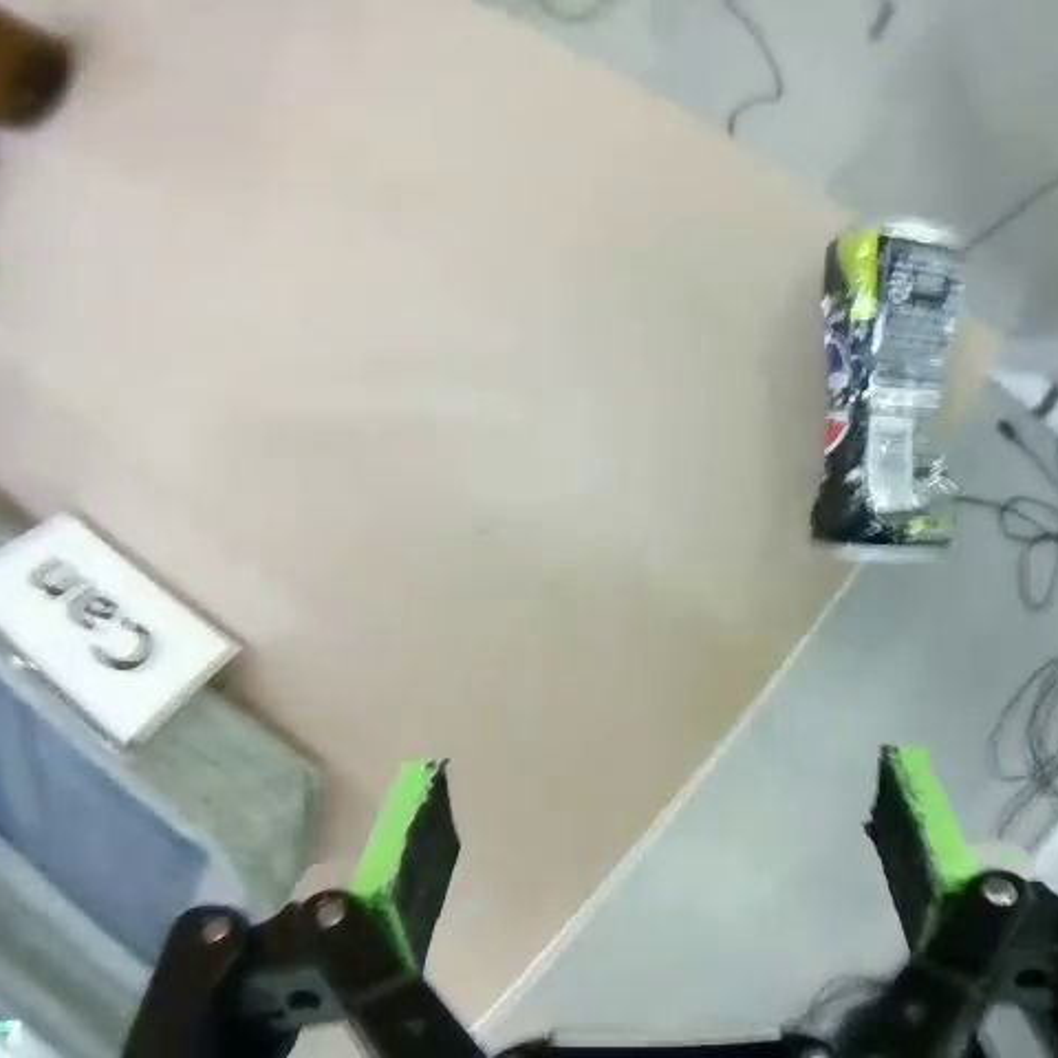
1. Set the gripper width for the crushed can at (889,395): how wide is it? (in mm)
39 millimetres
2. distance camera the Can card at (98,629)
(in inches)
10.5 inches
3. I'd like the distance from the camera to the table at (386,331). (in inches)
11.5 inches
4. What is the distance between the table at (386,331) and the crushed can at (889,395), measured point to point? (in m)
0.190 metres
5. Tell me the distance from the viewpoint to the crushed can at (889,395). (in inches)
9.8 inches
